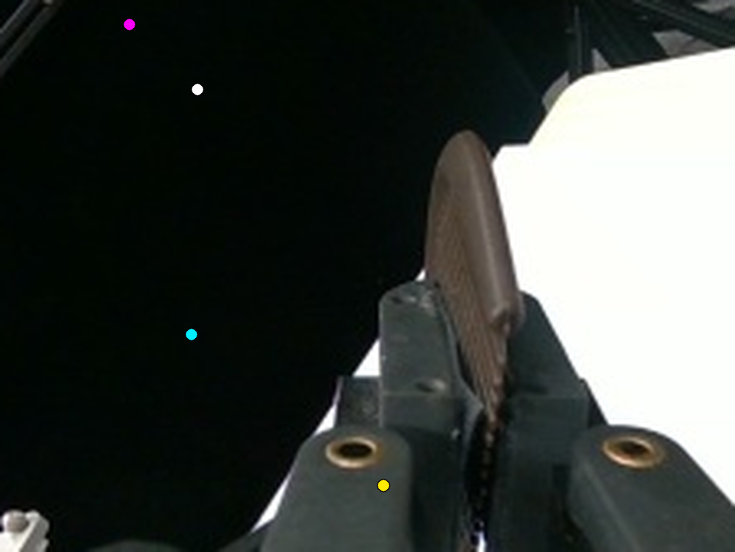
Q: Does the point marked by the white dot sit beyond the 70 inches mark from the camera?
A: no
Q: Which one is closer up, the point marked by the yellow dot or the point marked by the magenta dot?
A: the point marked by the yellow dot
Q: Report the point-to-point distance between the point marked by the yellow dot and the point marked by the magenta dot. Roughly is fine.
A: 47 inches
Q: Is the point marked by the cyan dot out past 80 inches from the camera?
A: no
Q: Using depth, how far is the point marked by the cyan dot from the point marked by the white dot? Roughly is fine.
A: 16 inches
